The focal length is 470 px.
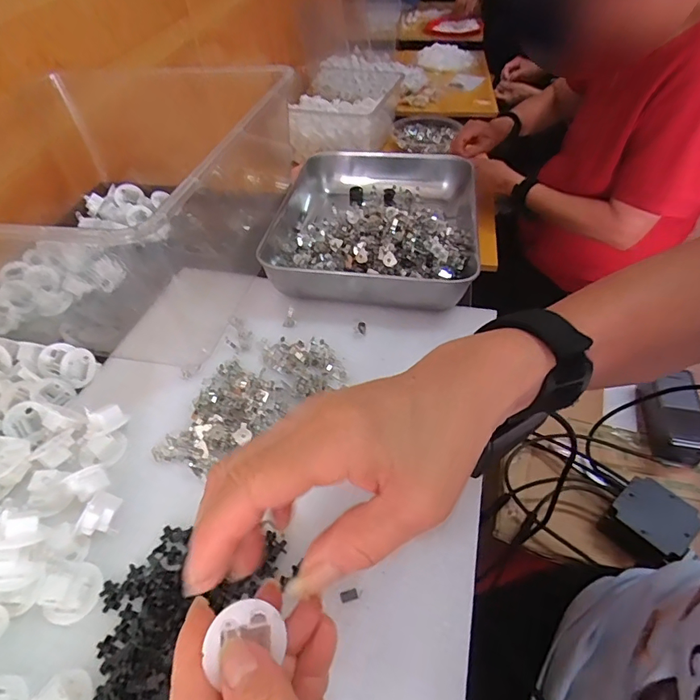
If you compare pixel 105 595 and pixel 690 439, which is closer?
pixel 105 595

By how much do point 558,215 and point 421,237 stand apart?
0.553m

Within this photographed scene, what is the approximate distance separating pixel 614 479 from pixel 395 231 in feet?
1.385

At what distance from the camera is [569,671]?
0.331 meters

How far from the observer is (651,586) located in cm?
34.7

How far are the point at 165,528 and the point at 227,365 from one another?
132 millimetres

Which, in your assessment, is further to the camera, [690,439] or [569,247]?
[569,247]

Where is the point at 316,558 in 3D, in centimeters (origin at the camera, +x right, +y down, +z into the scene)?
(-1.3, 8.3, 18.5)

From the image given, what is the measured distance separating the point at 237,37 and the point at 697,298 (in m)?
1.547

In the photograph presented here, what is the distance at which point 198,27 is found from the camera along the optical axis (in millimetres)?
1359

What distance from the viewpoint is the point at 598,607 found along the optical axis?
0.361m

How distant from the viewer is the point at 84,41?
61.0 centimetres

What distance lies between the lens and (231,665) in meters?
0.177

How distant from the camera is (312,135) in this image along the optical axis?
111.7 cm

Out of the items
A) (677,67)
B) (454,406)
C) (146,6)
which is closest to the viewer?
(454,406)

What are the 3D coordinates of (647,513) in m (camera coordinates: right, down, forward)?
(0.338, 0.185, 0.530)

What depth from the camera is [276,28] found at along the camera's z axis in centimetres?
143.9

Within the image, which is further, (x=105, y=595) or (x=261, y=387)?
(x=261, y=387)

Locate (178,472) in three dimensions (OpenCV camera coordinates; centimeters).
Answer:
(-12.0, 8.6, 32.7)

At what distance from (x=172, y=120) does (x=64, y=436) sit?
2.461 feet

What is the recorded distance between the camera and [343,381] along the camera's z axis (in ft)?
1.242

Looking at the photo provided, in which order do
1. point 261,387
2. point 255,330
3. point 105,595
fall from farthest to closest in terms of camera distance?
point 255,330
point 261,387
point 105,595

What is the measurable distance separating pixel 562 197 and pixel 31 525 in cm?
91.3
